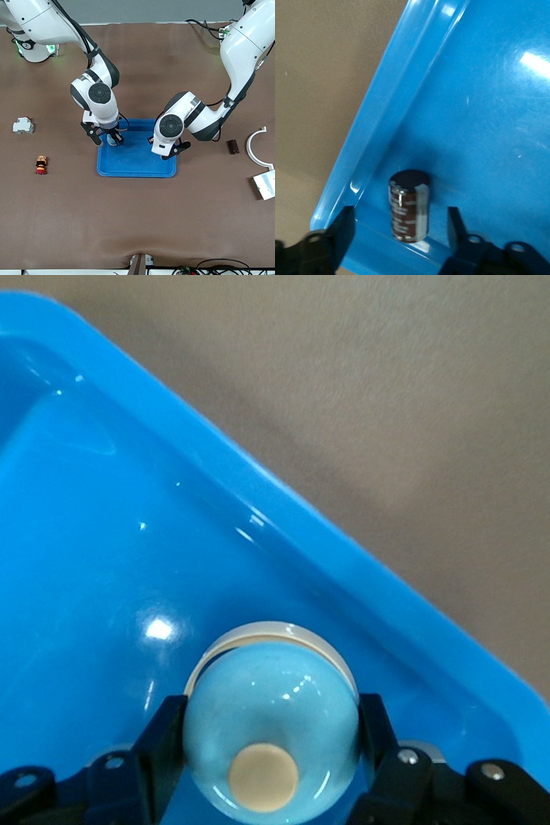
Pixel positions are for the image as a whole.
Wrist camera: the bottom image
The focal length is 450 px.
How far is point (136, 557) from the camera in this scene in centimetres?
18.3

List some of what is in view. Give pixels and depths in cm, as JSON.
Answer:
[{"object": "blue bell", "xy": [267, 719], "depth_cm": 12.6}]

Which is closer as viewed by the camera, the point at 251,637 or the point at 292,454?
the point at 251,637

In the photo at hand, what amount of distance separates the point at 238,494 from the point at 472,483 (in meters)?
0.094

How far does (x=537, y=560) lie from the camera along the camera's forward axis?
17.1 centimetres

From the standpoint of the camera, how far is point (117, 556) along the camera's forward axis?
184mm

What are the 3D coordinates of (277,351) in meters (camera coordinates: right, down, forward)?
(0.001, -0.078, 0.174)

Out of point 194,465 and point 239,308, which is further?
point 239,308

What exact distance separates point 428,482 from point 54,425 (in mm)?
150

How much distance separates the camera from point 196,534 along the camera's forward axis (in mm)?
180

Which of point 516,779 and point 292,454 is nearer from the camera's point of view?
point 516,779

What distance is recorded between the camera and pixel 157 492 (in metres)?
0.180

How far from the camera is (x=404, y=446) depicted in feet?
0.566

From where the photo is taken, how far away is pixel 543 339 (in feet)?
0.537

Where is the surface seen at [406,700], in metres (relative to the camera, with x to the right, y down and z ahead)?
(0.054, 0.062, 0.178)

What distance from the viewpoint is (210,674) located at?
14.0 centimetres

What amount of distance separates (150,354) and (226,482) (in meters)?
0.071

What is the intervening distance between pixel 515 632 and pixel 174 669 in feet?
0.462
